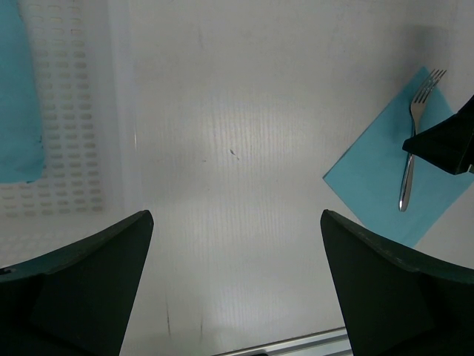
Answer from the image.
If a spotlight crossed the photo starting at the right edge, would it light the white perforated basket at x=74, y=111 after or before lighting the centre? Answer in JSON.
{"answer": "after"}
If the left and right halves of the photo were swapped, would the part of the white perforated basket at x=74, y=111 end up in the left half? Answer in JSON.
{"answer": "no"}
